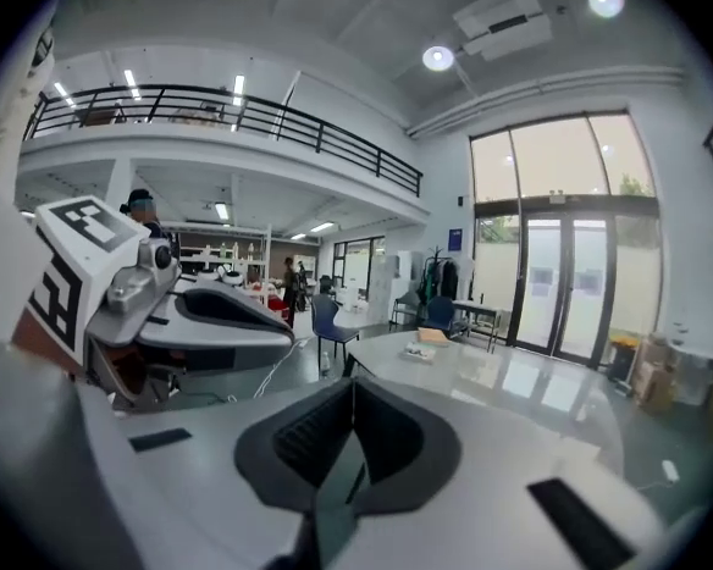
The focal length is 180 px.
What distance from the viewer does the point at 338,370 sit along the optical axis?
1.962 meters

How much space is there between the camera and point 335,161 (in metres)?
2.474

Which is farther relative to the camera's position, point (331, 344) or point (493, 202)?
point (493, 202)

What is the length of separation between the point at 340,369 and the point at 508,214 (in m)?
3.886

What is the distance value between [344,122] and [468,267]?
3585 mm

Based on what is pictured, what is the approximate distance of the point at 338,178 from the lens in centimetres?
263.9

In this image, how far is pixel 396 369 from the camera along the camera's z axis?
28.68 inches

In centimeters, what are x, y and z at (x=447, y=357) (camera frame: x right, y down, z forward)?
(46.5, 36.9, 85.5)

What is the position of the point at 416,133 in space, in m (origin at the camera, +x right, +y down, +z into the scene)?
(1.462, -3.655, 3.592)

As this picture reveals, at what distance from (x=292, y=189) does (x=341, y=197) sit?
102.3 cm

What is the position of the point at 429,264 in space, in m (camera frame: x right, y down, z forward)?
(1.544, -0.440, 3.754)

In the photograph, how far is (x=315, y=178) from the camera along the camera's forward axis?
8.017 ft

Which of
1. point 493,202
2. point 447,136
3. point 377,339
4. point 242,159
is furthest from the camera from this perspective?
point 447,136

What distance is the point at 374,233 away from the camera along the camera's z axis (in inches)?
212.02

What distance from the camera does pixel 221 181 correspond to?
8.403ft

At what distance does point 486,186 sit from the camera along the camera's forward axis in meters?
3.033

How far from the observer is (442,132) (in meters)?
3.429

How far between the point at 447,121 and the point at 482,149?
973 millimetres

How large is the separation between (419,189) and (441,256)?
1.741m

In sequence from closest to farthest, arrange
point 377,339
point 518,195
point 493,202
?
point 377,339 → point 518,195 → point 493,202

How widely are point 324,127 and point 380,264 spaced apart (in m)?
3.218

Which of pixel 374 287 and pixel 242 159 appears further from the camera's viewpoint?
pixel 374 287

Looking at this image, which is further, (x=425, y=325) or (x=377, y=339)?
(x=425, y=325)
